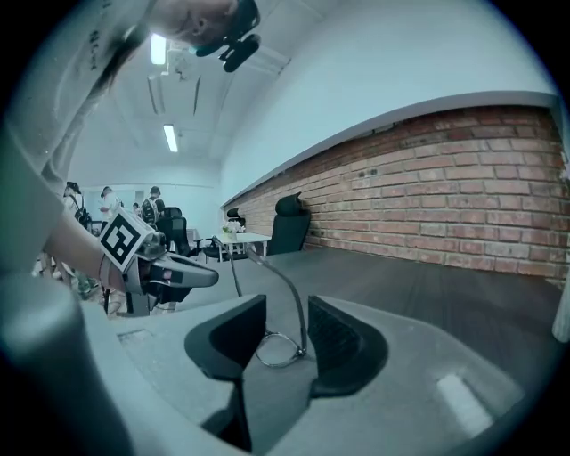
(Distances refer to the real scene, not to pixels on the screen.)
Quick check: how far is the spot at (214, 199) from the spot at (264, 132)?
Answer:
3.44 m
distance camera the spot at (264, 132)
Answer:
1.43 m
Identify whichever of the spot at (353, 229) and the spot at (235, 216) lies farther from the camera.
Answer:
the spot at (235, 216)
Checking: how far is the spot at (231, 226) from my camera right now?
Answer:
1.16 m
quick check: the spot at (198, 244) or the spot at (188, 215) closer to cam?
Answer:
the spot at (198, 244)
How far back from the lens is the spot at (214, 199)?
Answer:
4.14 m
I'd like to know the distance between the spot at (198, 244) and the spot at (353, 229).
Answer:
2.35 m
